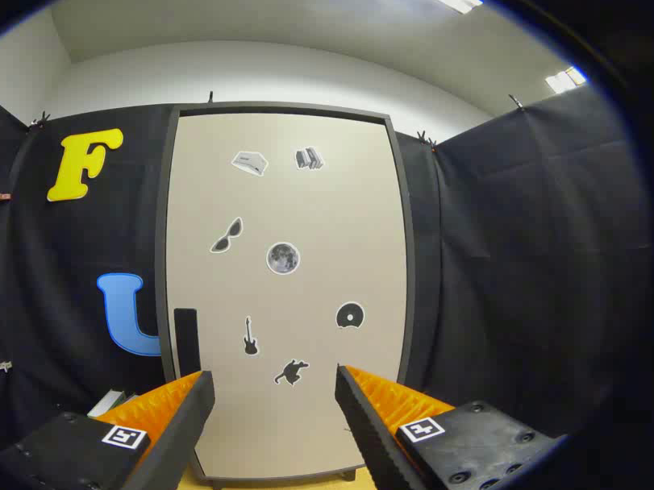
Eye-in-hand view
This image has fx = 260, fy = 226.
Prompt: Need depth of the point at (224, 390) from the camera.
[1] 1.20 meters
[2] 0.31 meters
[3] 0.16 meters
[4] 0.61 meters
Response: [2]

Prompt: I'd like the distance from the camera to the black vertical handle @ (186, 340).
[1] 0.31 meters
[2] 0.53 meters
[3] 0.18 meters
Response: [1]

Prompt: Between the black vertical handle @ (186, 340) and the point at (332, 341), what's the distance?
[1] 0.21 meters
[2] 0.13 meters
Response: [1]

Prompt: need distance the point at (224, 390) to the point at (256, 397)
[1] 0.05 meters
[2] 0.08 meters
Response: [1]

